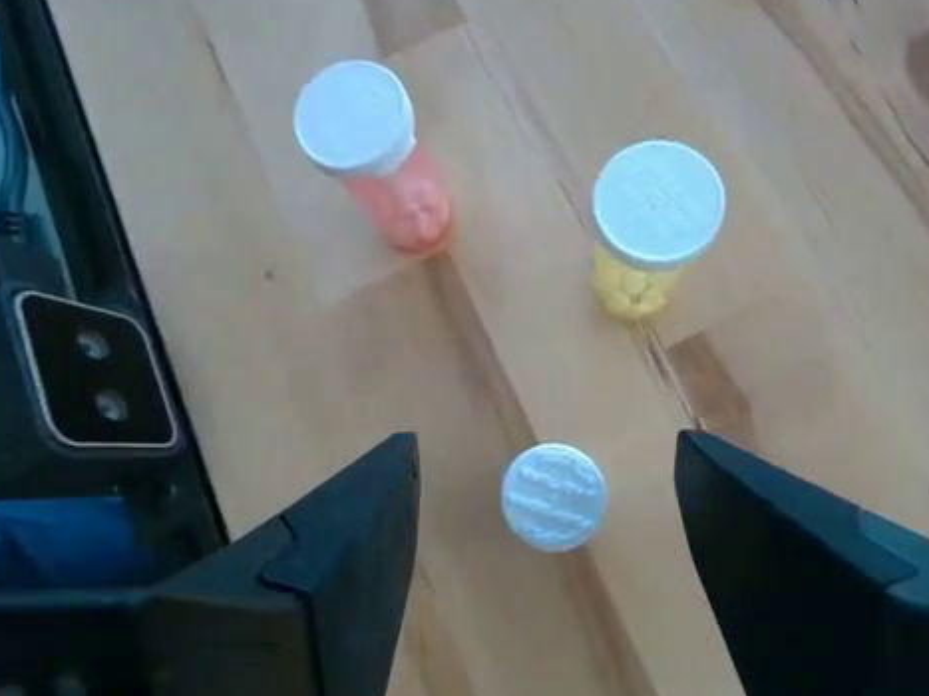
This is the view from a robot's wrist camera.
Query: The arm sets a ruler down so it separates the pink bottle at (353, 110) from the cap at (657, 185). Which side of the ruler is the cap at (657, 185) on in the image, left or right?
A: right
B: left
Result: A: right
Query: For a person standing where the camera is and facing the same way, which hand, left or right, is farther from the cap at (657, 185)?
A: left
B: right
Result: A: left
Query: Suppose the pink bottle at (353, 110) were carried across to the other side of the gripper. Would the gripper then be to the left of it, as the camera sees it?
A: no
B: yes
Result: B: yes
